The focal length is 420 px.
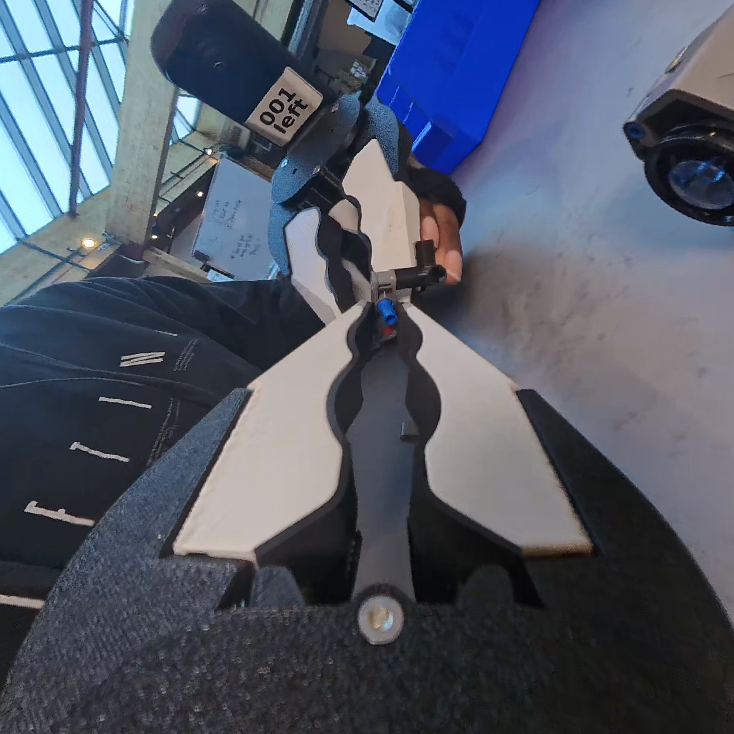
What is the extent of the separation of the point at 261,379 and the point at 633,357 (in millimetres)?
114

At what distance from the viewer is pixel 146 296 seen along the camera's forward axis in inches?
15.75

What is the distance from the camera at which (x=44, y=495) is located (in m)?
0.247

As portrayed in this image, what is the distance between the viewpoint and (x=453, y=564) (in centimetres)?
7.4

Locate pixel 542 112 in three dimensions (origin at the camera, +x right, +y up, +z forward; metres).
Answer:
(0.121, 0.176, 0.275)

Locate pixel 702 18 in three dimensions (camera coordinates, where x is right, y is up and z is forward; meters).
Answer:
(0.141, 0.147, 0.163)

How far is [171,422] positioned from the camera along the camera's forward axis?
0.991ft

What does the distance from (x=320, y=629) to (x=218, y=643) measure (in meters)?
0.012

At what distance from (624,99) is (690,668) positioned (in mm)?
235

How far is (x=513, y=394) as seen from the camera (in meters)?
0.093

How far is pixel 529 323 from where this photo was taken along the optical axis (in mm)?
190

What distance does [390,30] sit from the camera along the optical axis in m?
2.365

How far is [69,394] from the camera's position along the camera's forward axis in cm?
29.2

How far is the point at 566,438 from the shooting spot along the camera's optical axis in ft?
0.268

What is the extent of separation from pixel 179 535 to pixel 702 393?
0.124 meters

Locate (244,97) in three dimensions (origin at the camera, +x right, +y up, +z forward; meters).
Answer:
(-0.063, 0.140, 0.214)

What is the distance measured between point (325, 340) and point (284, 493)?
0.159 feet
